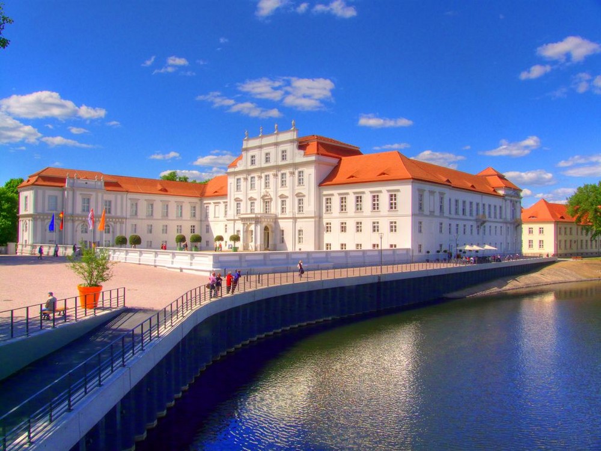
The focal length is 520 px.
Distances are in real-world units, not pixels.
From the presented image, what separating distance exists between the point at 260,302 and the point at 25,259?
29110 mm

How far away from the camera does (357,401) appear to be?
2000 centimetres

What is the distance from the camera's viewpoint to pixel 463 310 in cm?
4328

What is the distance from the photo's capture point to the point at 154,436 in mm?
16406

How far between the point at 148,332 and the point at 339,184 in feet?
152

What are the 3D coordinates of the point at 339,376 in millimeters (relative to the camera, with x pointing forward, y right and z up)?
(23234, 1759, -6753)

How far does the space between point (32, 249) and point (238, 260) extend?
3219 cm

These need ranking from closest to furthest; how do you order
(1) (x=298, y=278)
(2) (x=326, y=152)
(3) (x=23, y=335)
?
(3) (x=23, y=335), (1) (x=298, y=278), (2) (x=326, y=152)

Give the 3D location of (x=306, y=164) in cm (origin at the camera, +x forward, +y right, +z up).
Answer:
(6500, 71, 762)

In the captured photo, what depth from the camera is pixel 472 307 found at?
45.1 meters

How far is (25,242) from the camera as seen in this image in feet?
223

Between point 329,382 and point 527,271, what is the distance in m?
56.0

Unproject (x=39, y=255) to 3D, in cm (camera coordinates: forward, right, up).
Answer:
(4944, -2477, -283)

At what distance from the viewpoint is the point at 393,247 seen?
5781cm

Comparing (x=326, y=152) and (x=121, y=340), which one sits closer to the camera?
(x=121, y=340)

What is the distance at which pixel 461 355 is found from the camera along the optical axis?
2695cm

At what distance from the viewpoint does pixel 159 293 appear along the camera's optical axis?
27.6 m

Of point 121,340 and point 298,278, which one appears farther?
point 298,278

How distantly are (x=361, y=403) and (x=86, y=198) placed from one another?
60.3m

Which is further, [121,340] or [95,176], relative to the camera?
[95,176]

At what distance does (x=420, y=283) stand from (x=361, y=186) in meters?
16.3

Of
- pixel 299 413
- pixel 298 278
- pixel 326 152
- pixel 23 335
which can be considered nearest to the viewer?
pixel 23 335

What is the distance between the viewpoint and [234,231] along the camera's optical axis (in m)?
72.0
